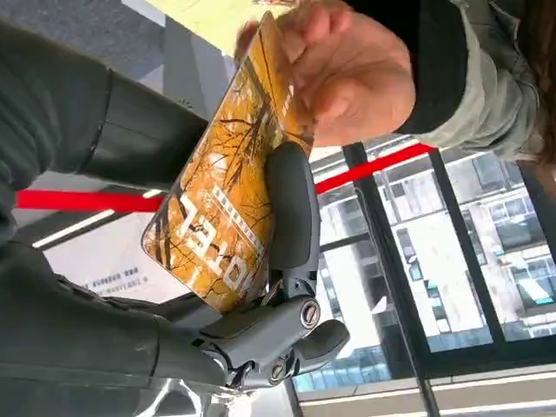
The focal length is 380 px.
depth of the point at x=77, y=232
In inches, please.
153.2 in

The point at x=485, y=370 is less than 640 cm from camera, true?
yes

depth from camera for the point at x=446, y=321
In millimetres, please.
3380 mm

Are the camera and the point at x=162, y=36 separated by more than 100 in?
no

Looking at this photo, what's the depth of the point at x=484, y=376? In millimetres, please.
3303 mm

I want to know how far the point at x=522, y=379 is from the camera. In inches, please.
125.4 in

